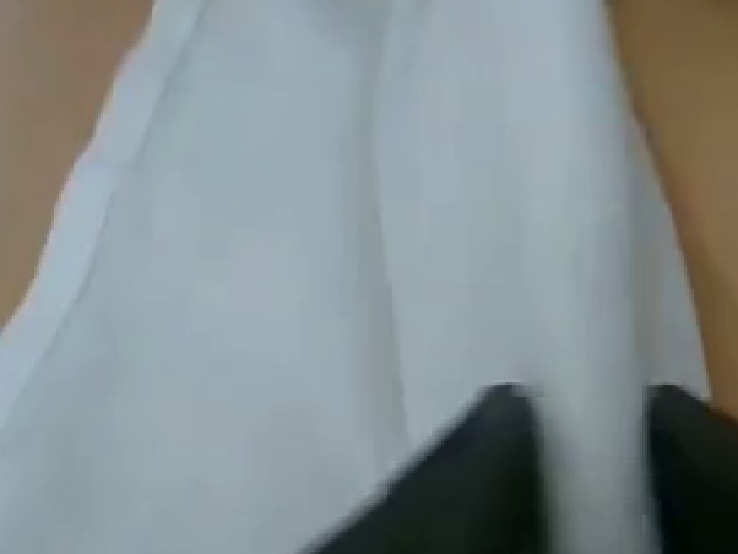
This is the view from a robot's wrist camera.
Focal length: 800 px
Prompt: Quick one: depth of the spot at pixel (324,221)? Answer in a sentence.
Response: It's roughly 18.8 centimetres from the lens.

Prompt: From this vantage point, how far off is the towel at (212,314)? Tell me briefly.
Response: Somewhere near 18.2 centimetres.

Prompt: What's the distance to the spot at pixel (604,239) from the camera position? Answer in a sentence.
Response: It's about 12.2 centimetres away.

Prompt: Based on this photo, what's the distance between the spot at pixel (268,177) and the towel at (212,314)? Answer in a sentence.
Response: It comes to 4.0 centimetres.

